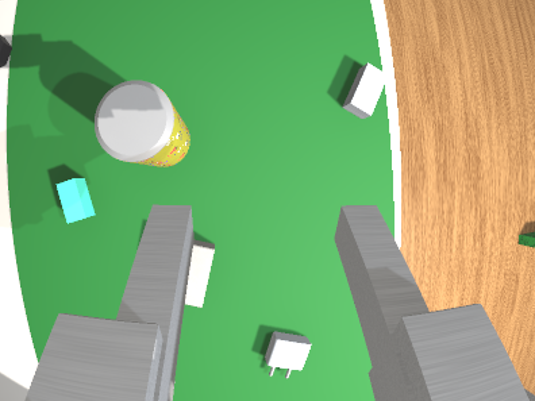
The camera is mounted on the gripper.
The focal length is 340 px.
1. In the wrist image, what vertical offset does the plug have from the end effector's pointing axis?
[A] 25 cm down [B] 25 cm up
[A] 25 cm down
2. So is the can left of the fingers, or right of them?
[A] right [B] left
[B] left
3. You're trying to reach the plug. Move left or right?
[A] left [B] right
[B] right
